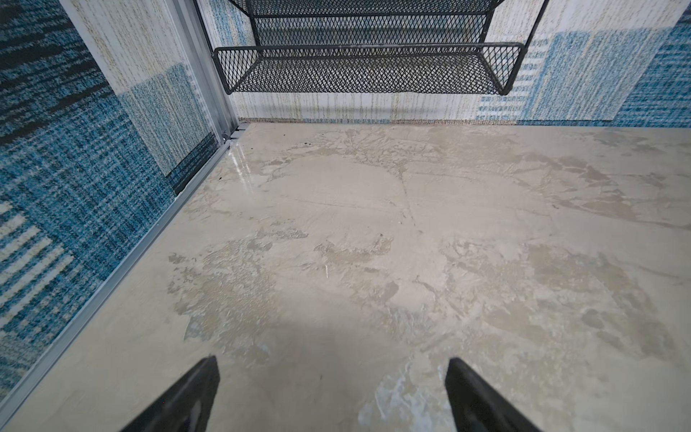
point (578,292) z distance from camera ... 18.5 centimetres
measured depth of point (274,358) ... 16.9 centimetres
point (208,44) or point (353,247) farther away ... point (208,44)
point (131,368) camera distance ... 17.1 centimetres
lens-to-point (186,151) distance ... 39.5 centimetres
